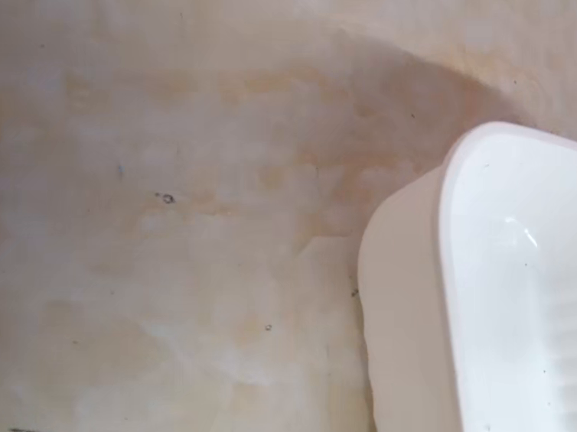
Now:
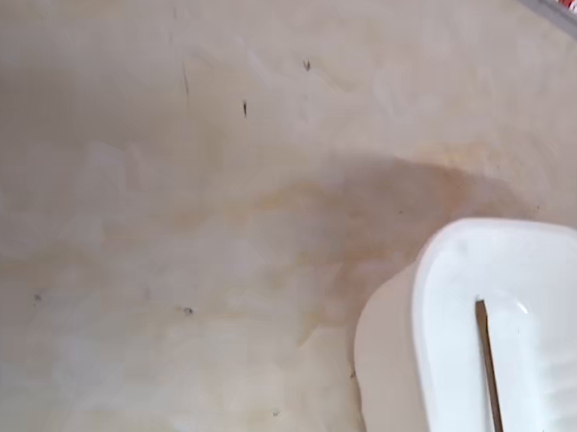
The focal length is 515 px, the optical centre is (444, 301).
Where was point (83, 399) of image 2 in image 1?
[37, 290]
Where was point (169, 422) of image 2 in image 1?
[145, 327]
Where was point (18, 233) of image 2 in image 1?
out of view
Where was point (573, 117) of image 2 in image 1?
out of view
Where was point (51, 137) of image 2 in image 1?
out of view
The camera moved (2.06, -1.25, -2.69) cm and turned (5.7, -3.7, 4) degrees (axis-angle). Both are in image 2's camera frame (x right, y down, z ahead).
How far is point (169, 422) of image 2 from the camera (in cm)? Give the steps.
Match in image 1: (145, 327)
Lens distortion: small, but non-square pixels can throw off triangulation
Depth by eye ≈ 19.3 cm
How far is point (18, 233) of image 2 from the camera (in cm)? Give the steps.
Match in image 1: out of view, so can't triangulate
Depth by eye ≈ 18.0 cm
